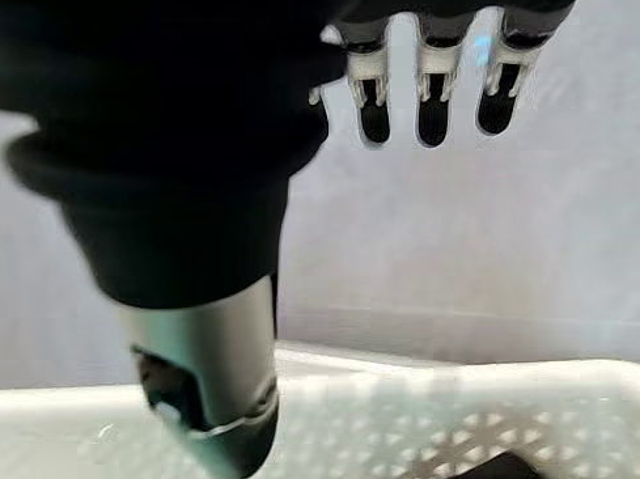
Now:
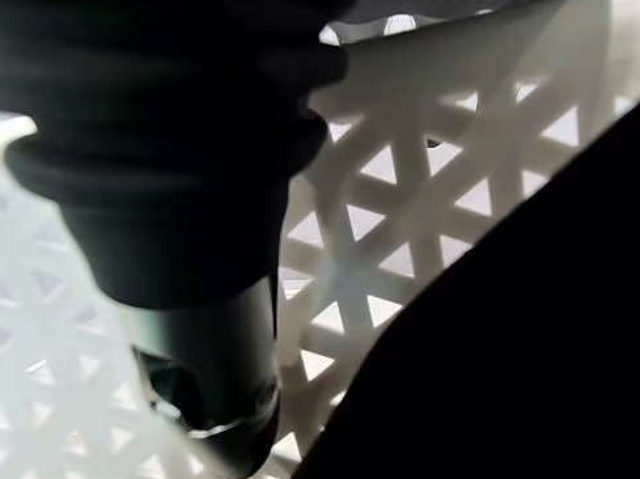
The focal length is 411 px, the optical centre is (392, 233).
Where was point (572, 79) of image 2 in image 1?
[487, 406]
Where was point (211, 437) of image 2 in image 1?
on the gripper
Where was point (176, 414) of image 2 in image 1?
on the gripper
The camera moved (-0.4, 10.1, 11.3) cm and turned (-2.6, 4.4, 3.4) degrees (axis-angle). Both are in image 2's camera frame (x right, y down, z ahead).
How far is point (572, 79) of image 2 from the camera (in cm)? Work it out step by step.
Same point in image 1: (487, 406)
Lens distortion: small
With the camera's turn undone = (487, 406) rotated by (2.6, -4.4, -3.4) degrees = (462, 377)
Disparity in y = 377 - 79 = 298 px
Pixels from centre = 377 - 233 = 144 px
Depth = (focal length * move down - pixels from centre * move ahead) / disparity = (411 * 10.1 - 144 * 11.3) / 298 = (4151.1 - 1627.2) / 298 = 2523.9 / 298 = 8.5 cm
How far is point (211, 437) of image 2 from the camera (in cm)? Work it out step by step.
Same point in image 1: it moves with the camera, so can't triangulate
Depth by eye ~ 7.8 cm
